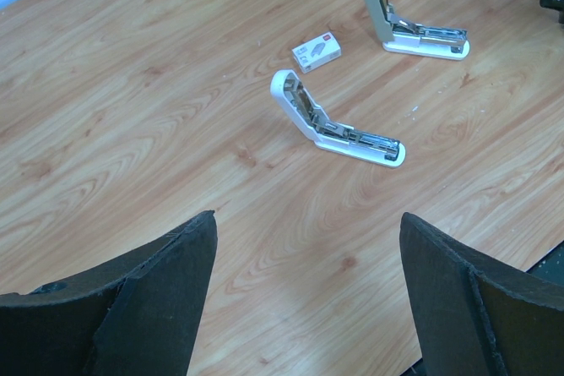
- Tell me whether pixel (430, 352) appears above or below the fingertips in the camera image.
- below
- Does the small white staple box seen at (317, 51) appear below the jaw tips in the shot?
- no
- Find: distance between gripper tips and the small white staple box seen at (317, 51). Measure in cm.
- 35 centimetres
